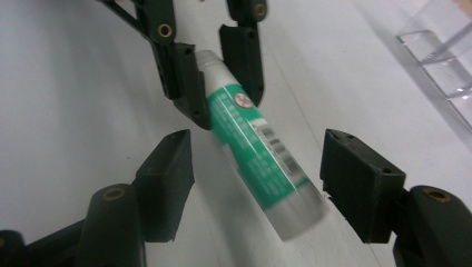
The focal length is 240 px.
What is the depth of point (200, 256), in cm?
13.0
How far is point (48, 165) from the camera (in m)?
0.134
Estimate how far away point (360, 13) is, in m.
0.266
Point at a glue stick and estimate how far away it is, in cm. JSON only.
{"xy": [282, 189], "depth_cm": 9.7}
